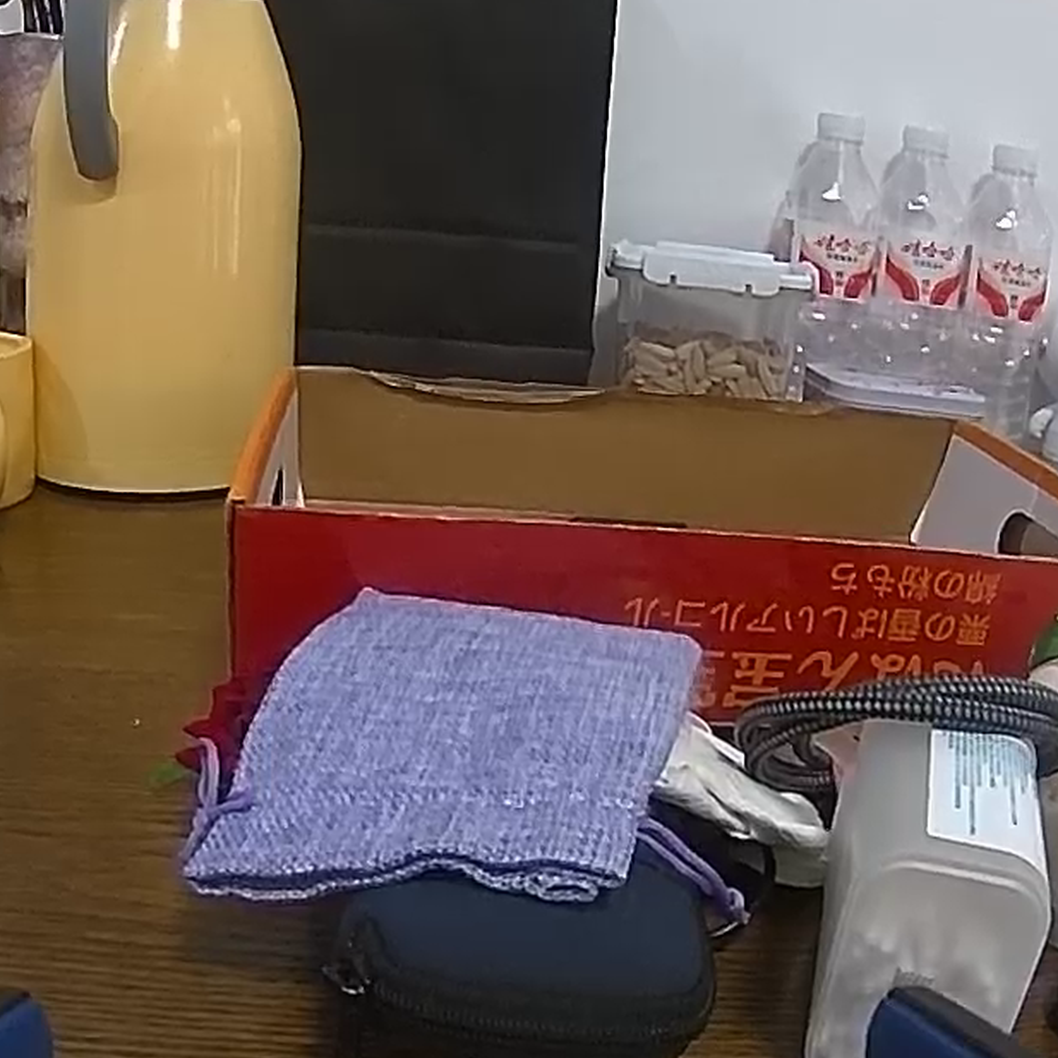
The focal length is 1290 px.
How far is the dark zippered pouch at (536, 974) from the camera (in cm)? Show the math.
Actual span ≈ 6.9 cm
Edge pixels: (347, 996), (712, 955)
Span in the image = √((712 - 347)² + (996 - 955)²) = 367 px
Distance from the camera = focal length × actual span / span in the image = 1290 × 6.9 / 367 = 24.3 cm
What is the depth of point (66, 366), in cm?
59.4
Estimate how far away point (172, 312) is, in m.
0.58
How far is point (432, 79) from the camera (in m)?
0.68
